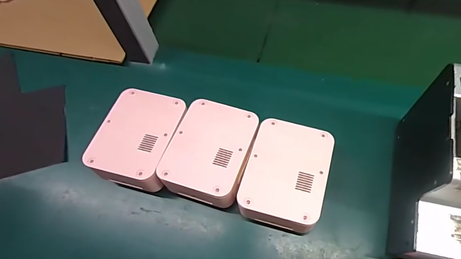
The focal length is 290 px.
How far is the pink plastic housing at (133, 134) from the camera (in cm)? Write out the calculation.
Edge pixels: (146, 91), (119, 183)
Real size ≈ 13.5 cm
Apparent size = sqrt((146 - 119)^2 + (183 - 91)^2) = 96 px
Distance from the camera = focal length * real size / apparent size = 290 * 13.5 / 96 = 40.8 cm
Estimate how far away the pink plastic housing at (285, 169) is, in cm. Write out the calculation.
Edge pixels: (301, 124), (271, 225)
Real size ≈ 13.6 cm
Apparent size = sqrt((301 - 271)^2 + (225 - 124)^2) = 105 px
Distance from the camera = focal length * real size / apparent size = 290 * 13.6 / 105 = 37.6 cm
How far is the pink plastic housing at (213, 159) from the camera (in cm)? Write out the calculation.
Edge pixels: (222, 104), (192, 199)
Real size ≈ 13.5 cm
Apparent size = sqrt((222 - 192)^2 + (199 - 104)^2) = 100 px
Distance from the camera = focal length * real size / apparent size = 290 * 13.5 / 100 = 39.1 cm
